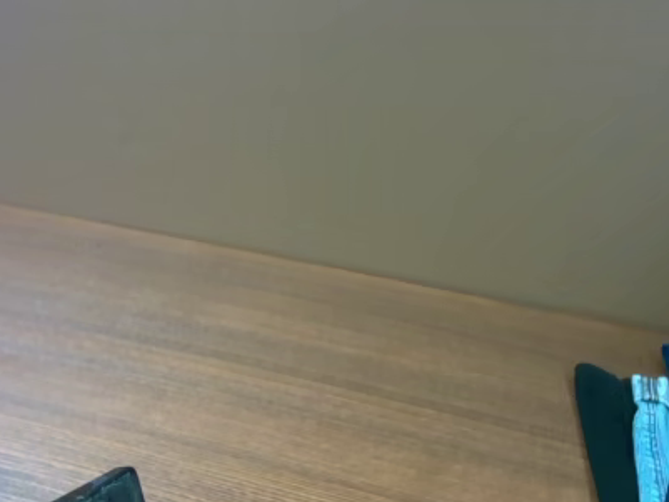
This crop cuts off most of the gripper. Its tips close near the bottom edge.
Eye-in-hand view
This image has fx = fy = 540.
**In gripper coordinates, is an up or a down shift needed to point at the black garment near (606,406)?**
down

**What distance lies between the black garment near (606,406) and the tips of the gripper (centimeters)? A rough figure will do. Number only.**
39

